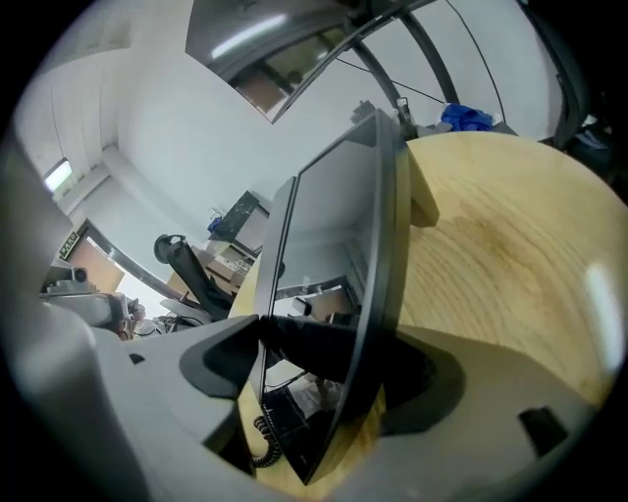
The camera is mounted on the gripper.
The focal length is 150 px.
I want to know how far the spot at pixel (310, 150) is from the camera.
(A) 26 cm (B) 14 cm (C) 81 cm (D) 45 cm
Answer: C
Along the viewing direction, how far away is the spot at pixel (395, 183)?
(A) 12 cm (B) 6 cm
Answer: B
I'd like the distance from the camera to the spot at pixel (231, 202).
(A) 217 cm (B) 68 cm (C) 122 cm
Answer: C
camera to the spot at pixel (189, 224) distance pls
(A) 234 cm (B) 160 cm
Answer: B
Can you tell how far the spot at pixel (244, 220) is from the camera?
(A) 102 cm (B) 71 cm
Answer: A
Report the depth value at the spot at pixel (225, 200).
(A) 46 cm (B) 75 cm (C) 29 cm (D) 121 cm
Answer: D
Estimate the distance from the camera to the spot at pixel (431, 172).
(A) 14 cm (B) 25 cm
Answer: A
